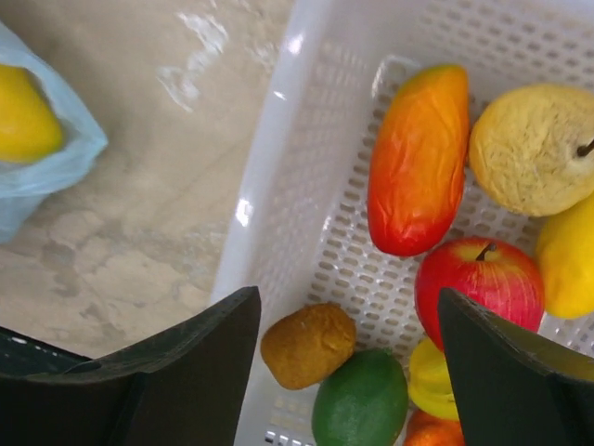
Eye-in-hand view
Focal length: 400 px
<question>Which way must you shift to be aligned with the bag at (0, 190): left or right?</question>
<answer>Left.</answer>
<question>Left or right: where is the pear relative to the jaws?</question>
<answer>Right.</answer>
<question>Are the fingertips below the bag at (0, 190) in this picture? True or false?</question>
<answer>True.</answer>
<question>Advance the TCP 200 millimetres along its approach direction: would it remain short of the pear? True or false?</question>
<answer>False.</answer>
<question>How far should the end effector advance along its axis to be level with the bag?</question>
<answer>103 millimetres.</answer>
